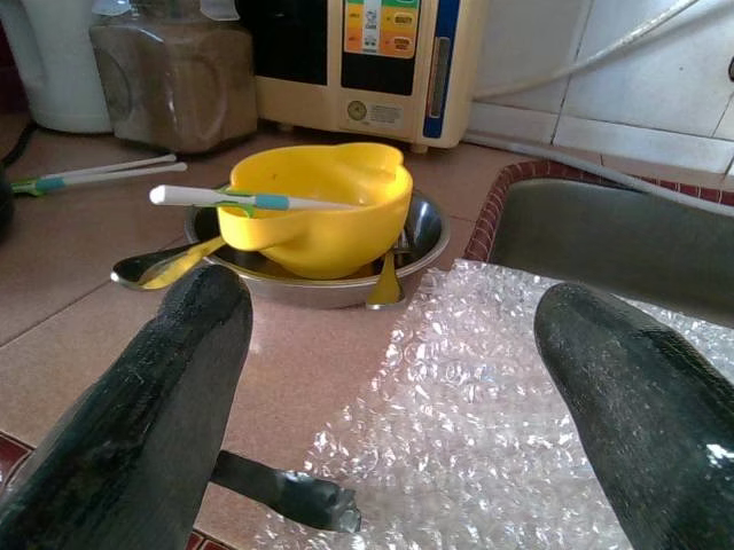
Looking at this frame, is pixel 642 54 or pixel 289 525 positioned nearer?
pixel 289 525

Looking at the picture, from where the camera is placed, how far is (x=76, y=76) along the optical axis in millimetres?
431

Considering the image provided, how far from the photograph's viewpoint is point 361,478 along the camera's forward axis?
0.518 ft

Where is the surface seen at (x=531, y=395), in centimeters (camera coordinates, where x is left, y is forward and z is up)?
(-6.3, 17.7, -4.8)

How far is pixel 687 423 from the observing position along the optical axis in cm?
6.0

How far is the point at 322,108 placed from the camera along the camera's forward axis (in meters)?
0.46

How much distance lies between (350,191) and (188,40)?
19.8 cm

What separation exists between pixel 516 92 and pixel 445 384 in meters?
0.47

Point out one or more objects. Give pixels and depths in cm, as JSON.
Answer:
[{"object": "shallow metal dish", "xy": [424, 236], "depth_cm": 29.0}, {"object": "spoon", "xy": [156, 266], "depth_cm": 20.3}]

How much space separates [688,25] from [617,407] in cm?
55.9

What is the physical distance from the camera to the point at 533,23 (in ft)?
1.67

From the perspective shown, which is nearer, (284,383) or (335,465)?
(335,465)

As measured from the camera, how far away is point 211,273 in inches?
3.55

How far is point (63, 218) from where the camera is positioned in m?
0.33

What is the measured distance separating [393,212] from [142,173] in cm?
23.5

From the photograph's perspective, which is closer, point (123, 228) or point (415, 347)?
point (415, 347)

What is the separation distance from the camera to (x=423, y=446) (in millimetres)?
165

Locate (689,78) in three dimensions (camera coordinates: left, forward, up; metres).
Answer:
(-0.343, 0.485, 0.208)
